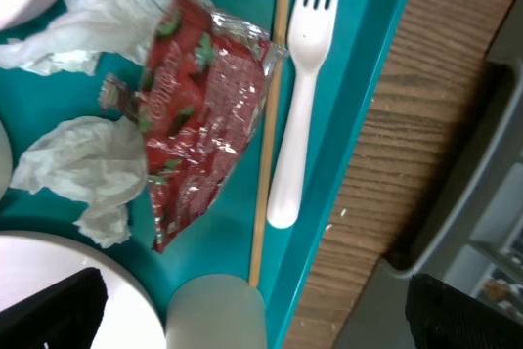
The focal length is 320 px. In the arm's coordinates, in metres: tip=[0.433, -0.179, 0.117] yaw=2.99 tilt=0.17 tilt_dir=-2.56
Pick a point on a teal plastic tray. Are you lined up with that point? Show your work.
Teal plastic tray: pixel (35, 101)
Spot straight below the gripper: (232, 165)
Gap right in the image ≈ -0.112 m
Gap up in the image ≈ 0.042 m
Image right, in the arm's axes = (cos(yaw), sin(yaw)) = (cos(2.99), sin(2.99)) = (-0.989, 0.151)
Image up, in the arm's axes = (-sin(yaw), cos(yaw)) = (-0.151, -0.989)
Move = gap right × image right + gap up × image up = -0.112 × (-0.989, 0.151) + 0.042 × (-0.151, -0.989) = (0.104, -0.058) m
Target = tip + move = (0.433, -0.179) + (0.104, -0.058) = (0.537, -0.237) m
Length of the move = √(0.104² + (-0.058)²) = 0.119 m
Lined up (within 0.02 m)? 0.119 ≥ 0.02, so no
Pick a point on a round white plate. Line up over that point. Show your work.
Round white plate: pixel (9, 264)
Spot straight below the gripper: (232, 165)
Gap right in the image ≈ -0.149 m
Gap up in the image ≈ -0.064 m
Image right, in the arm's axes = (cos(yaw), sin(yaw)) = (cos(2.99), sin(2.99)) = (-0.989, 0.151)
Image up, in the arm's axes = (-sin(yaw), cos(yaw)) = (-0.151, -0.989)
Move = gap right × image right + gap up × image up = -0.149 × (-0.989, 0.151) + (-0.064) × (-0.151, -0.989) = (0.157, 0.041) m
Target = tip + move = (0.433, -0.179) + (0.157, 0.041) = (0.590, -0.138) m
Length of the move = √(0.157² + 0.041²) = 0.162 m
Lined up before the move (within 0.02 m)? 0.162 ≥ 0.02, so no
